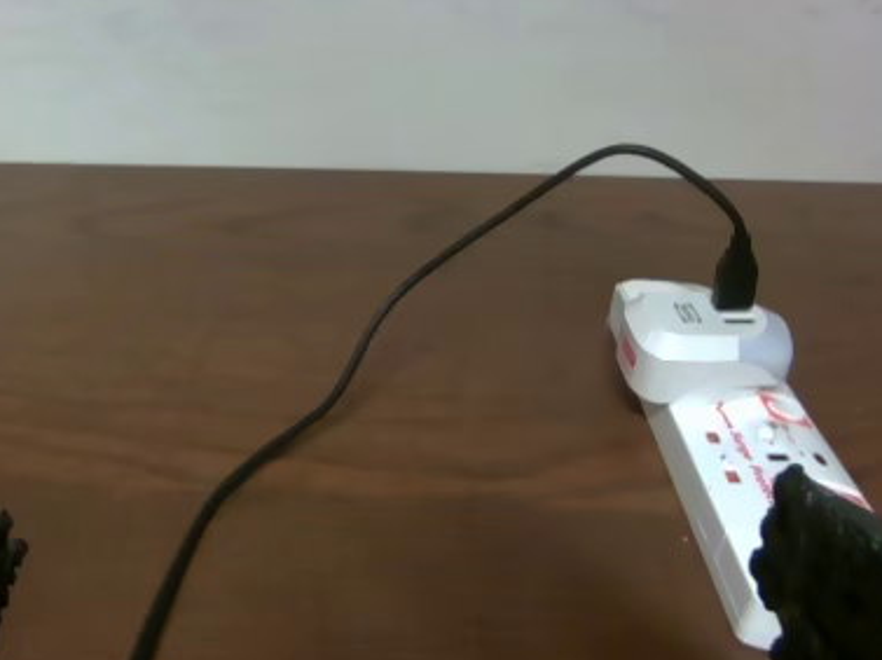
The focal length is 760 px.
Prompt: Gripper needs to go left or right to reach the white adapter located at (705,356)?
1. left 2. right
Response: 2

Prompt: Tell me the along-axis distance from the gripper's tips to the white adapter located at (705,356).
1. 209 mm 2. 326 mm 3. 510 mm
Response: 1

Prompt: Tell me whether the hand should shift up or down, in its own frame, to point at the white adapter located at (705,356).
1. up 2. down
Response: 2

